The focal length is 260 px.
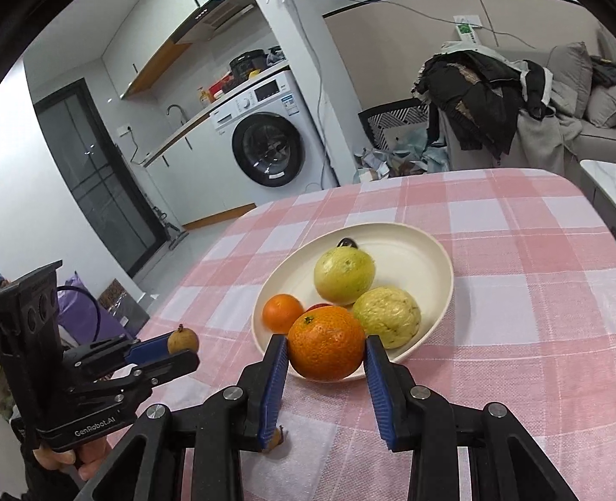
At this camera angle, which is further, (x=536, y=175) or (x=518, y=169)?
(x=518, y=169)

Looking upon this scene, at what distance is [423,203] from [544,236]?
0.583ft

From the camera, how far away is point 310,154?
4.531 feet

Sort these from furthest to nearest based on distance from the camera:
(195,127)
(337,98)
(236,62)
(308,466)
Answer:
(195,127) > (236,62) > (337,98) > (308,466)

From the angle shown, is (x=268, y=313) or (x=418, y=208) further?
(x=418, y=208)

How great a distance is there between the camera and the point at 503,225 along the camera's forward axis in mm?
243

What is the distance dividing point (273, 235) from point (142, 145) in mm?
2481

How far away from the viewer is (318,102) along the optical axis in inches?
47.39

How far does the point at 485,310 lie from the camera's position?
0.583ft

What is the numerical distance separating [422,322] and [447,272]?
0.158 feet

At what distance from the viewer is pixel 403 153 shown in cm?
140.6

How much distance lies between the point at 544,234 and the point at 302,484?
0.333 meters

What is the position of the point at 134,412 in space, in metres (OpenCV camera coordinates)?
(-0.116, 0.100, 0.119)

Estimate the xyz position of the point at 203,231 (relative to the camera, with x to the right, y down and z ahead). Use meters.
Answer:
(-0.946, -0.186, 2.245)

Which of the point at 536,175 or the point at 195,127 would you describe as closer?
the point at 536,175

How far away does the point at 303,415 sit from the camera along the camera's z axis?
17.5 cm

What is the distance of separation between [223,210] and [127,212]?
1.010m

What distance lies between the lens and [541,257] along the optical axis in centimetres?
18.5

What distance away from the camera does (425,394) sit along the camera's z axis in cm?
6.9

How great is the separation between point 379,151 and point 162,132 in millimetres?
2175

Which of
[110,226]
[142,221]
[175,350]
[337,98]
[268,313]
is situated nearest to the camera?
[175,350]

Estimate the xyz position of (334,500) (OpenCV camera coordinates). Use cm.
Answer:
(1.4, 15.9, 11.0)

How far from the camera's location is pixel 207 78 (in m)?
1.808
